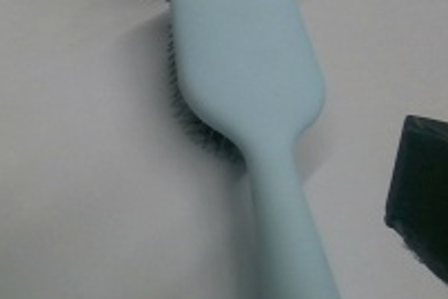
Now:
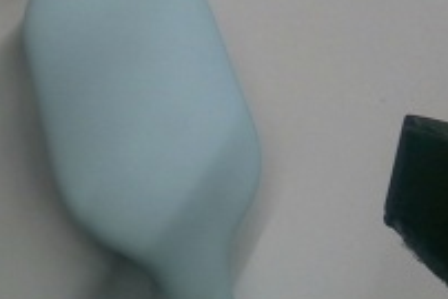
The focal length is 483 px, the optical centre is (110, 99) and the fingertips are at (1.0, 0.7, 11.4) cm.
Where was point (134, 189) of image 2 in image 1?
[233, 87]
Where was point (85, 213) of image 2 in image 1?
[197, 96]
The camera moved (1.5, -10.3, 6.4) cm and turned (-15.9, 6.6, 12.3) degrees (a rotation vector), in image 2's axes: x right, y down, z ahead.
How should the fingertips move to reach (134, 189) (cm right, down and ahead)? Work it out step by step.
In image 1: (233, 87)
Lens distortion: small
Without the rotation = (233, 87) rotated by (15.9, -6.6, -12.3) degrees = (160, -70)
Disparity in y = -70 - 189 = -259 px
Pixels from centre = -70 - 99 = -169 px
Depth = (focal length × move down - pixels from centre × move ahead) / disparity = (483 × (-10.3) - (-169) × 6.4) / (-259) = (-4974.9 - (-1081.6)) / (-259) = -3893.3 / (-259) = 15.0 cm
Right of the camera = (x - centre x) × depth / focal length = (134 - 110) × 15.0 / 483 = 0.7 cm
Down from the camera = (y - centre y) × depth / focal length = (189 - 99) × 15.0 / 483 = 2.8 cm
From the fingertips = (right, down, depth) - fingertips = (0.7, 2.8, 15.0) - (1.0, 0.7, 11.4) = (-0.3, 2.1, 3.6) cm
If I closed now, would that point be between the fingertips? no
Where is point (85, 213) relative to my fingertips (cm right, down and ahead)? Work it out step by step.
In image 1: (197, 96)
Lens distortion: small
Without the rotation = (197, 96) rotated by (15.9, -6.6, -12.3) degrees = (126, -53)
Disparity in y = -53 - 213 = -266 px
Pixels from centre = -53 - 99 = -152 px
Depth = (focal length × move down - pixels from centre × move ahead) / disparity = (483 × (-10.3) - (-152) × 6.4) / (-266) = (-4974.9 - (-972.8)) / (-266) = -4002.1 / (-266) = 15.0 cm
Right of the camera = (x - centre x) × depth / focal length = (85 - 110) × 15.0 / 483 = -0.8 cm
Down from the camera = (y - centre y) × depth / focal length = (213 - 99) × 15.0 / 483 = 3.5 cm
From the fingertips = (right, down, depth) - fingertips = (-0.8, 3.5, 15.0) - (1.0, 0.7, 11.4) = (-1.8, 2.8, 3.6) cm
If I closed now, would that point be between the fingertips? no
